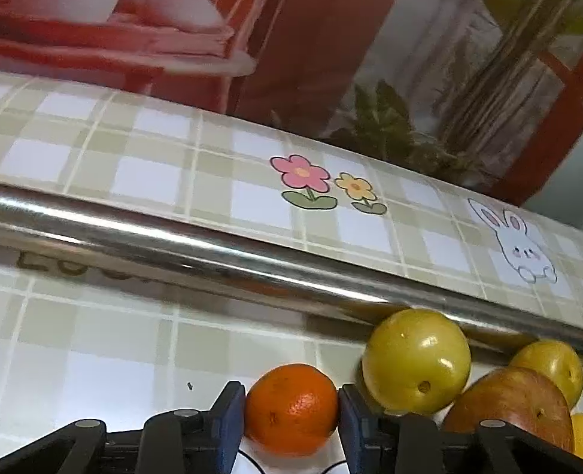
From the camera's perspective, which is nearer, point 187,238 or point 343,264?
point 187,238

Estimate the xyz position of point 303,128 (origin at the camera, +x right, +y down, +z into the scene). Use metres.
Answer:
(0.015, -0.135, 0.549)

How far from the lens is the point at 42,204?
0.545ft

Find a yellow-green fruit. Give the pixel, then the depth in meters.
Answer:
[417,361], 0.171 meters

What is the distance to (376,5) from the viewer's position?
0.433 meters

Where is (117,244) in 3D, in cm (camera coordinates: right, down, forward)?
(-7.1, 0.2, 17.5)

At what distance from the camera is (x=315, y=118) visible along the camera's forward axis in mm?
539

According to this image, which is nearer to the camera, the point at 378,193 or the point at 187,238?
the point at 187,238

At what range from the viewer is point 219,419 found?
0.110 metres

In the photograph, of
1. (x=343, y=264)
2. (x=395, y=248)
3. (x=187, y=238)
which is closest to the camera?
(x=187, y=238)

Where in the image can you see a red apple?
(513, 406)

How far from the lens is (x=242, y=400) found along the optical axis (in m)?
0.140

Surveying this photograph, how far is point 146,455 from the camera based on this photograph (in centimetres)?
7.9

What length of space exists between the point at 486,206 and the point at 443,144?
22.7cm

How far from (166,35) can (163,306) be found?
0.347m

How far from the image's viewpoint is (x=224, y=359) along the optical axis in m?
0.180

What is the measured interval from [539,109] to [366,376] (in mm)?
537

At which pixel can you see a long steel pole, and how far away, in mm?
[202, 255], 185 mm

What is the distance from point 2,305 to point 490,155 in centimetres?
61.8

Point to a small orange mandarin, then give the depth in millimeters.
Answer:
[291,409], 136 millimeters

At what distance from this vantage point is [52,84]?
0.902 ft
